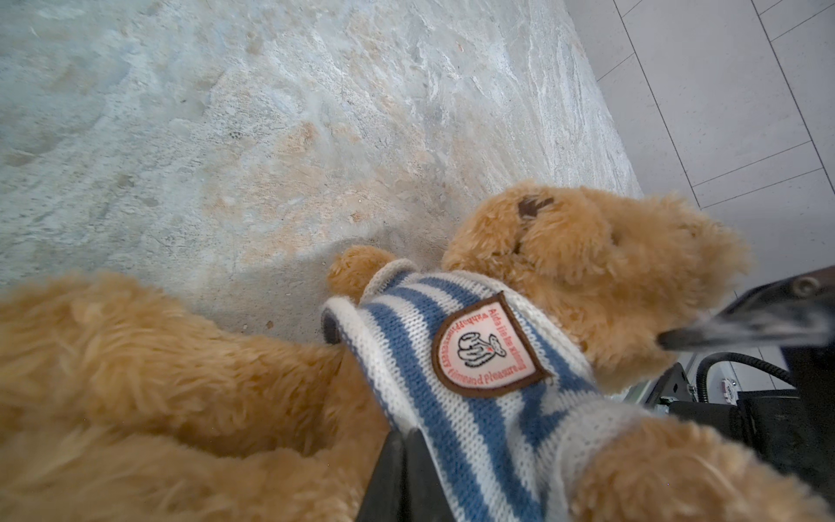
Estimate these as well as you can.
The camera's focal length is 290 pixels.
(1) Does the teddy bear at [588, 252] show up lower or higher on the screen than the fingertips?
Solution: In the picture, the teddy bear at [588, 252] appears higher than the fingertips.
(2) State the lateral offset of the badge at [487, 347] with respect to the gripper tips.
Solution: Should be 3.1cm right.
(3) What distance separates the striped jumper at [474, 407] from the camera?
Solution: Close to 9.6cm.
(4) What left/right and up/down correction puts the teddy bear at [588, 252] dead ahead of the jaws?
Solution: 7.2cm right and 4.6cm up to line up with the teddy bear at [588, 252].
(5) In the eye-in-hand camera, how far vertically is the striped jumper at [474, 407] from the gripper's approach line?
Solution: 0.9cm up relative to the gripper axis.
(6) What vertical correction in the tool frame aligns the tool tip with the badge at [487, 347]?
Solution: Roughly 1.9cm up.
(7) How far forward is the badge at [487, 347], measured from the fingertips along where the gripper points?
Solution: 2.2cm forward.
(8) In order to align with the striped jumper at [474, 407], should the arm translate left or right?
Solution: Pretty sure it's right.
